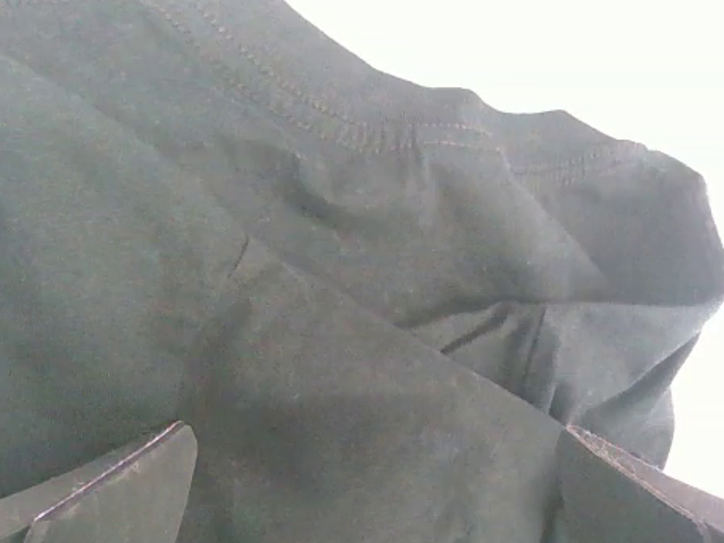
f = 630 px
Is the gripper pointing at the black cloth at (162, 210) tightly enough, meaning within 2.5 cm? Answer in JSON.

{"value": false}

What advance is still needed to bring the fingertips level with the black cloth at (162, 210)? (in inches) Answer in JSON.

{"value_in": 1.3}

